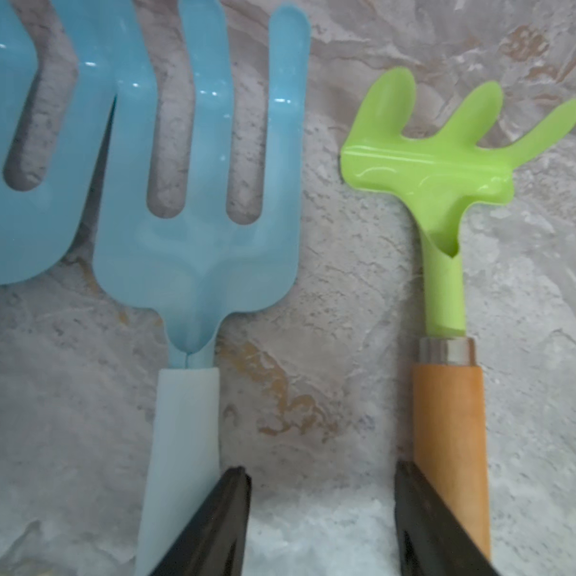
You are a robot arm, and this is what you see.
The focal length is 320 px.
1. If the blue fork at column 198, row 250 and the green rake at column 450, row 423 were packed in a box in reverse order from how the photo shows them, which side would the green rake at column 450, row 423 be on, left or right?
Left
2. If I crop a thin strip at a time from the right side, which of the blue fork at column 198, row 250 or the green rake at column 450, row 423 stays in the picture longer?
The blue fork
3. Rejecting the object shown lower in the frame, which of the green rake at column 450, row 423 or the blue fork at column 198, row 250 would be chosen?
The blue fork
